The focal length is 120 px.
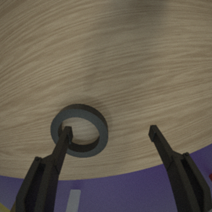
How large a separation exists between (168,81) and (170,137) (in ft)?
0.408

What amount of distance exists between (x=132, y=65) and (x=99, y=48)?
2.32 inches

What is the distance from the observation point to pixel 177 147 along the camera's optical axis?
0.829 ft

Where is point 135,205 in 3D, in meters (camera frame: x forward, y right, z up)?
(1.526, 0.489, -1.608)

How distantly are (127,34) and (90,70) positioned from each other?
83mm

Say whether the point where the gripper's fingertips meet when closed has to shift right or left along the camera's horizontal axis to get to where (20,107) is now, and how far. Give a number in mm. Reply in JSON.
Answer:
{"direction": "left", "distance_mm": 186}

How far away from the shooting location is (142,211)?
1662 mm

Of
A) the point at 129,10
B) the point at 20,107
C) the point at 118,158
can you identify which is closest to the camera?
the point at 129,10

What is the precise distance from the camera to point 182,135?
0.240 metres

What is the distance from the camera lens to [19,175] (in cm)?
30.7

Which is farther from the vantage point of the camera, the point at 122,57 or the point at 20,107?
the point at 20,107

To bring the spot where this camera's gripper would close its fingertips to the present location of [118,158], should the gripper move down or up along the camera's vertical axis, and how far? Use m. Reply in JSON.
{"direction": "down", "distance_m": 0.085}

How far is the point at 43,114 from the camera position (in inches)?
8.71

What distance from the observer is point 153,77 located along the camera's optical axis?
195 mm

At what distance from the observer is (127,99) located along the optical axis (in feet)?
0.690

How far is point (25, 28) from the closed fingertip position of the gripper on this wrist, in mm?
231

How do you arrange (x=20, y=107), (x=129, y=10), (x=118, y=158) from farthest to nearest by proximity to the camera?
(x=118, y=158) → (x=20, y=107) → (x=129, y=10)

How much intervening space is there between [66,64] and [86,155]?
0.169 meters

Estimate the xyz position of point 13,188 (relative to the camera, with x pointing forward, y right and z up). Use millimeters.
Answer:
(1516, -1738, -1571)

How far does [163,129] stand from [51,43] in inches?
10.42

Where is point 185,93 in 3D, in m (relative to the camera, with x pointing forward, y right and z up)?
(0.205, 0.154, 0.023)

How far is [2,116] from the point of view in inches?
8.86

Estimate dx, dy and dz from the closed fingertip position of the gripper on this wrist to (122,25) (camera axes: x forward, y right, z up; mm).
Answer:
(6, 19, 160)

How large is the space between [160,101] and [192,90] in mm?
73

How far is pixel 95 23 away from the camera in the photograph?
0.165m

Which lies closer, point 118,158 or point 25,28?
point 25,28
